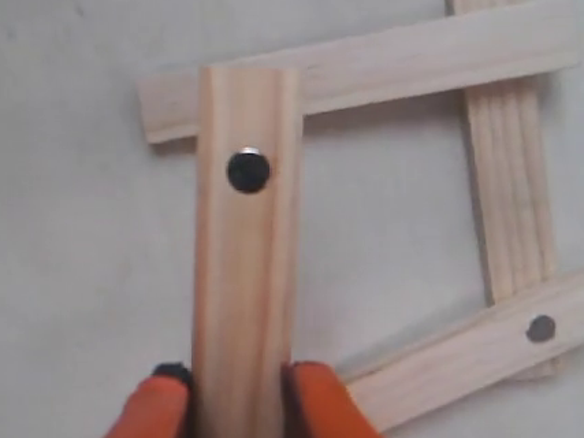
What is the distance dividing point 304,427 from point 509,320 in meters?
0.113

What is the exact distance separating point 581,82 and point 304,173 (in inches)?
3.13

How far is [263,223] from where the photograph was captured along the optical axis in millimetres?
106

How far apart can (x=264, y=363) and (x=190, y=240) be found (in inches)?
3.20

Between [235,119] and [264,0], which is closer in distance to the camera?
[235,119]

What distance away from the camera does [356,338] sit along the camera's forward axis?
19.5 cm

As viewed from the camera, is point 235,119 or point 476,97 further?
point 476,97

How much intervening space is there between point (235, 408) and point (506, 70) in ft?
0.385

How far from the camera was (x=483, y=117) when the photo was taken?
181 millimetres

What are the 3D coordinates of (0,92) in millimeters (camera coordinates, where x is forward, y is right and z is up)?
(172, -76, 33)

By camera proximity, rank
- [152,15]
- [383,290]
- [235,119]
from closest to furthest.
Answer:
[235,119]
[152,15]
[383,290]

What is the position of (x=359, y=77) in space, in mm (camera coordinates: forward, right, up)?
(172, 17, 36)

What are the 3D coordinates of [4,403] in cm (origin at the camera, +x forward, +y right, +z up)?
(18.4, -8.1, -5.2)

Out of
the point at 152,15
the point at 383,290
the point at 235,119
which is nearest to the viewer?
the point at 235,119

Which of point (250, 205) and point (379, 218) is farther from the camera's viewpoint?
point (379, 218)

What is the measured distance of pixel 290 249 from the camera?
0.108m

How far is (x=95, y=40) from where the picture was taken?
0.173 m

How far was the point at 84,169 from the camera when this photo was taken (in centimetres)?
17.7

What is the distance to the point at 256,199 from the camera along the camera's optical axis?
10.6 centimetres

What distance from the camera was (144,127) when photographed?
177 mm

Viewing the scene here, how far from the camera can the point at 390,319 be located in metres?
0.195

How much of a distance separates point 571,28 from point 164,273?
0.396 ft
